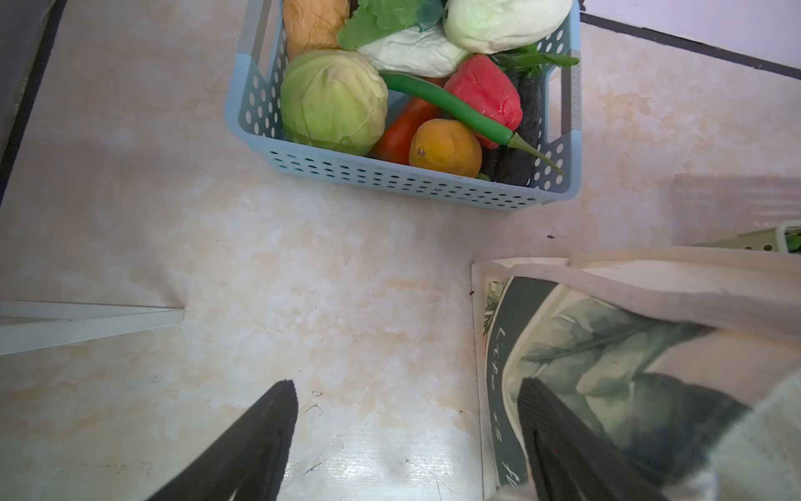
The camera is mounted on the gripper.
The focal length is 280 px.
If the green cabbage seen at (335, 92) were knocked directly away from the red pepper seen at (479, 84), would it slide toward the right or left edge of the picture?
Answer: Left.
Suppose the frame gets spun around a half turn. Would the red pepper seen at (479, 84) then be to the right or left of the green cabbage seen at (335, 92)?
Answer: Left.
